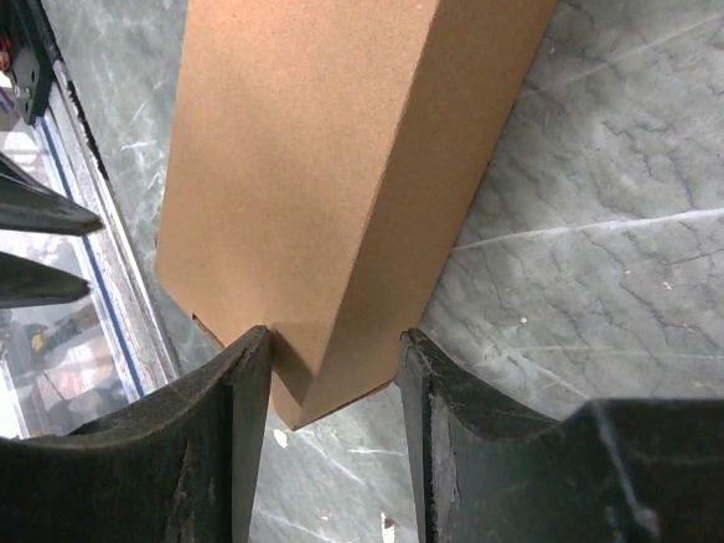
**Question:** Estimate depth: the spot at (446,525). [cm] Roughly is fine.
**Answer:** Around 8 cm.

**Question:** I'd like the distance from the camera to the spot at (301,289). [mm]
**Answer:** Approximately 135 mm.

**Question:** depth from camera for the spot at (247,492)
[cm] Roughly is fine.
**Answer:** About 11 cm from the camera.

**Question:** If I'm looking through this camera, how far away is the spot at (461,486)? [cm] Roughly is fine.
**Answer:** 7 cm, roughly.

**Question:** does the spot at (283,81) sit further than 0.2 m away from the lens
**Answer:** nope

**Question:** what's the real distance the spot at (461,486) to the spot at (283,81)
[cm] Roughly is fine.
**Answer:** Close to 10 cm.

